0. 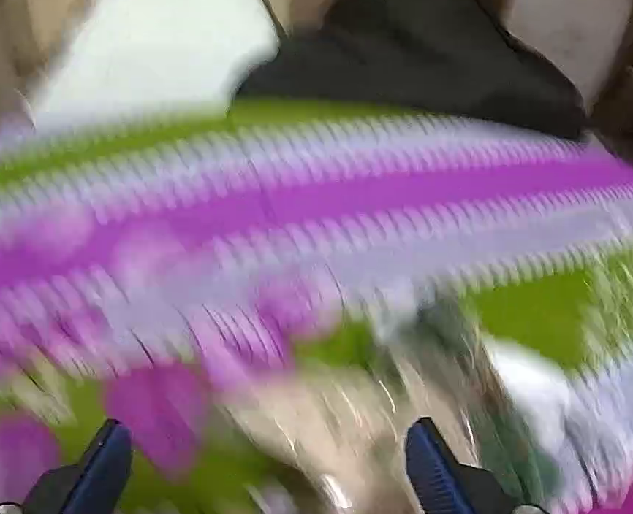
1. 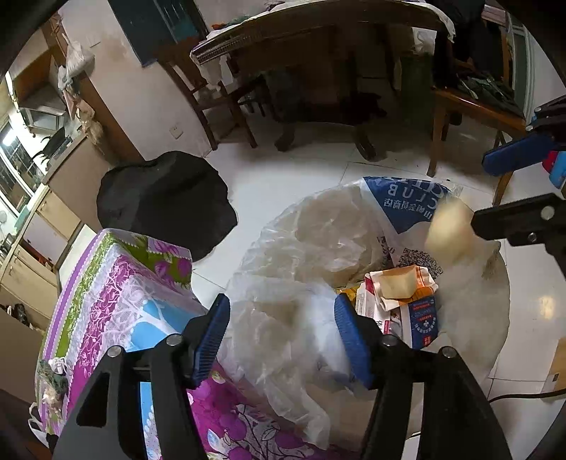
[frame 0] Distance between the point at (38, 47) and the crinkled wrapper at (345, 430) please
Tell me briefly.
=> 1.564 m or so.
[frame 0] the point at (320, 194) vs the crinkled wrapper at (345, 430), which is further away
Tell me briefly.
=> My answer is the point at (320, 194).
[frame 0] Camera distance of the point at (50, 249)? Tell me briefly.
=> That's 0.191 m.
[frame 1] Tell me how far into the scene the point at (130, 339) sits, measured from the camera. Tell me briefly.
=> 0.164 m from the camera.
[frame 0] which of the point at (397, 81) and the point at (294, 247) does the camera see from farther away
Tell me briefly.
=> My answer is the point at (397, 81).
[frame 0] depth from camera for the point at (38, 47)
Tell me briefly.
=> About 1.155 m from the camera.
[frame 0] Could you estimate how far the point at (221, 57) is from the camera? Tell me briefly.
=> 1.413 m or so.
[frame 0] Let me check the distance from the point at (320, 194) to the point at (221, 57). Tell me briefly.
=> I get 1.387 m.
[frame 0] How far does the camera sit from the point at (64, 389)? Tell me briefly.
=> I'd say 0.150 m.
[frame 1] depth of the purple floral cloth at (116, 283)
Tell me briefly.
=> The depth is 0.214 m.
